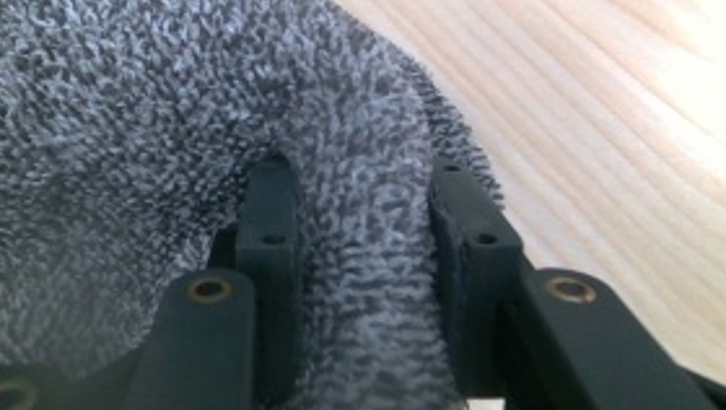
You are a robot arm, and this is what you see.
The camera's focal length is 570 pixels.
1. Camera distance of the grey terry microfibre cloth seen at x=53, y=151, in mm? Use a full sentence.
The grey terry microfibre cloth seen at x=53, y=151 sits 83 mm from the camera.
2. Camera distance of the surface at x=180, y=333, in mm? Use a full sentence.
The surface at x=180, y=333 sits 61 mm from the camera.
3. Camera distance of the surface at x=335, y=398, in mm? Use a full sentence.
The surface at x=335, y=398 sits 76 mm from the camera.
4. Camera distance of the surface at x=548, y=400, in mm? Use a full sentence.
The surface at x=548, y=400 sits 67 mm from the camera.
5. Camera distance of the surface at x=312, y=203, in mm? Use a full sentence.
The surface at x=312, y=203 sits 88 mm from the camera.
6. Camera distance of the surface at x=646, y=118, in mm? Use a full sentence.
The surface at x=646, y=118 sits 154 mm from the camera.
